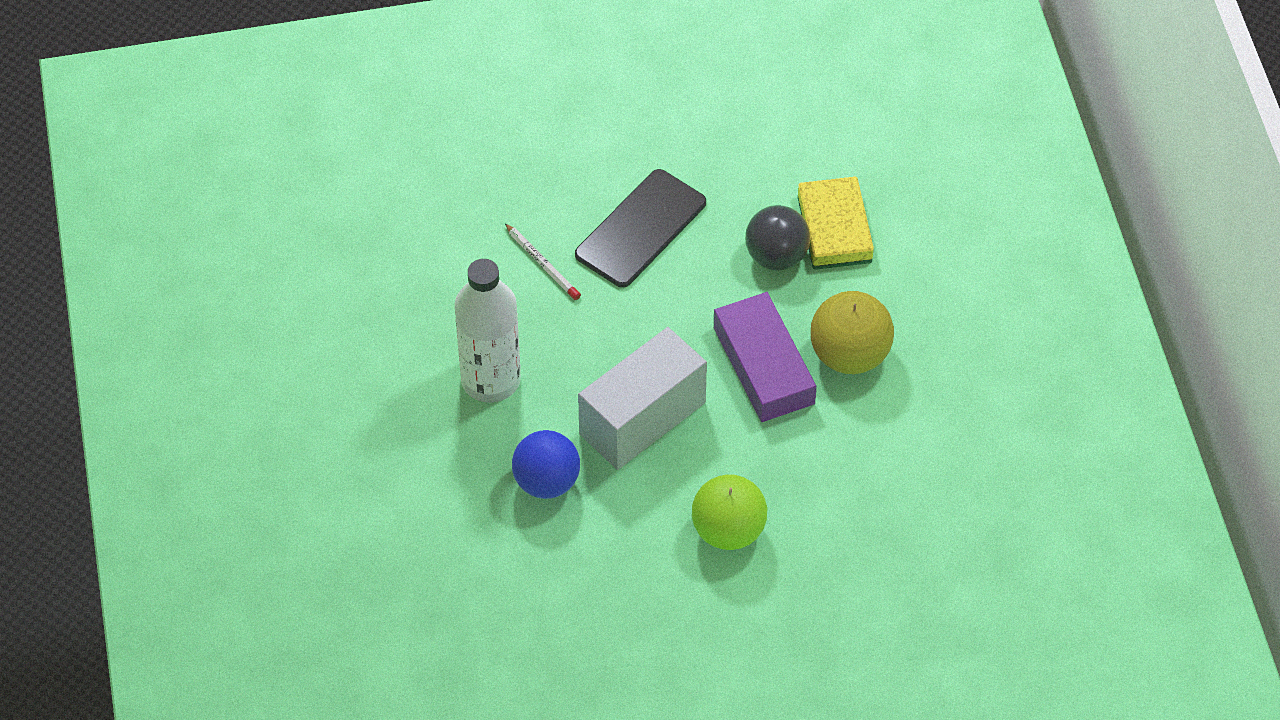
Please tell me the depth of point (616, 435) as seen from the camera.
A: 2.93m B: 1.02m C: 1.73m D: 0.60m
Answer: A
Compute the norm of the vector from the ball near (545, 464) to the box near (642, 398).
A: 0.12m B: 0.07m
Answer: A
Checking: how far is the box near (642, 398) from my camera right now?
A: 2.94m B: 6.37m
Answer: A
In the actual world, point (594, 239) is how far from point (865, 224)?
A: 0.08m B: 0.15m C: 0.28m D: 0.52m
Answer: C
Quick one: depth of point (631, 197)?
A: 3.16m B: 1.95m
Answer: A
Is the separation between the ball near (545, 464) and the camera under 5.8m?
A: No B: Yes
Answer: B
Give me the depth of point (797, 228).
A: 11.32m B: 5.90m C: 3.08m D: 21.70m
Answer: C
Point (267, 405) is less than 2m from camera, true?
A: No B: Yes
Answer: A
